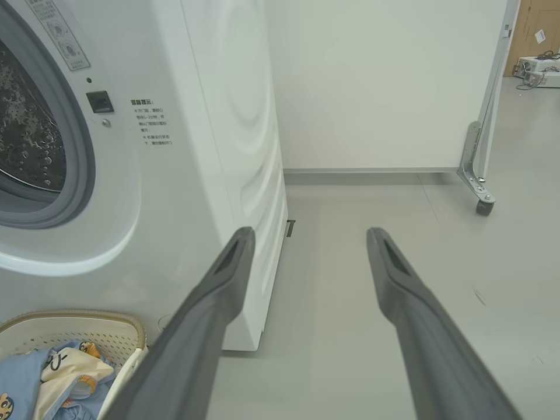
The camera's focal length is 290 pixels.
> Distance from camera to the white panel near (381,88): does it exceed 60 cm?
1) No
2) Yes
2) Yes
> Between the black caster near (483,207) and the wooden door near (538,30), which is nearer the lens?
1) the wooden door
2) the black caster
2) the black caster
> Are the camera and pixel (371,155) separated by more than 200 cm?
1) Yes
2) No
2) No
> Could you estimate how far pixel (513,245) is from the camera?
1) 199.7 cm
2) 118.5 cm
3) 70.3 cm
3) 70.3 cm
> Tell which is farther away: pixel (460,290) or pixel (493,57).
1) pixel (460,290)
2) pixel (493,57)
2) pixel (493,57)
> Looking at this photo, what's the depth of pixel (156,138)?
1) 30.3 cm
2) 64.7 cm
1) 30.3 cm
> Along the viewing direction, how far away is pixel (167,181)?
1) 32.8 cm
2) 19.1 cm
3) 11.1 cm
1) 32.8 cm
